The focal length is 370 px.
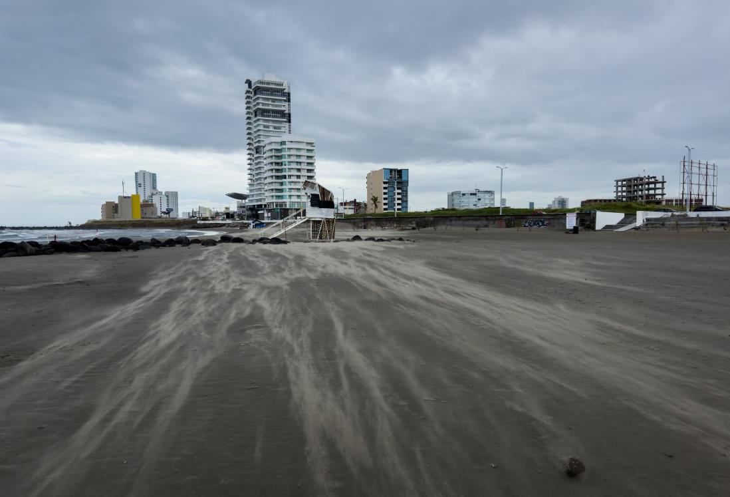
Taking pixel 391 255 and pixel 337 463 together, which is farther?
pixel 391 255

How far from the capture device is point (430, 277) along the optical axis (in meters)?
11.5

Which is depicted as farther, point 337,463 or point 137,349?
point 137,349

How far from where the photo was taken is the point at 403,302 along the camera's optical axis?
26.9 ft

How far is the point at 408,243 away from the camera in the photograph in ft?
94.6

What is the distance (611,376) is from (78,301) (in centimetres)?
1039

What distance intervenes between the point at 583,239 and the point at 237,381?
32.0m

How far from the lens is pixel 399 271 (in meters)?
12.9

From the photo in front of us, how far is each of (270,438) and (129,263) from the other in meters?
16.5

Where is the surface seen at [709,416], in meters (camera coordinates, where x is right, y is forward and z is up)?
(3.18, 3.42, -1.55)

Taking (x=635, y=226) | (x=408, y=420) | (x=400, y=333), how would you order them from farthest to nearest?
1. (x=635, y=226)
2. (x=400, y=333)
3. (x=408, y=420)

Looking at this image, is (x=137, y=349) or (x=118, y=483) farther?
(x=137, y=349)

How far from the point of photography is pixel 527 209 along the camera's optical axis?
73000 mm

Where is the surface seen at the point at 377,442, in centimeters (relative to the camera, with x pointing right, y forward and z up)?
(10, 308, -161)

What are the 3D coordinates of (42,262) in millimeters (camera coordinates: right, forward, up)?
(-14899, 17141, -646)

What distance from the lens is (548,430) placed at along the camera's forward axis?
3217 mm

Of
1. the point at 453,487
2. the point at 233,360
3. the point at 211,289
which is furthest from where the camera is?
the point at 211,289

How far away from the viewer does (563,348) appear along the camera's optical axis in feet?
17.3

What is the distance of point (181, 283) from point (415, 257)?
34.9 ft

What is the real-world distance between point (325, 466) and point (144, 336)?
14.7 feet

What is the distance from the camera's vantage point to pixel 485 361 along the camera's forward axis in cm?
480

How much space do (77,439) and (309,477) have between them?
6.87 ft

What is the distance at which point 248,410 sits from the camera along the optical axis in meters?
3.62
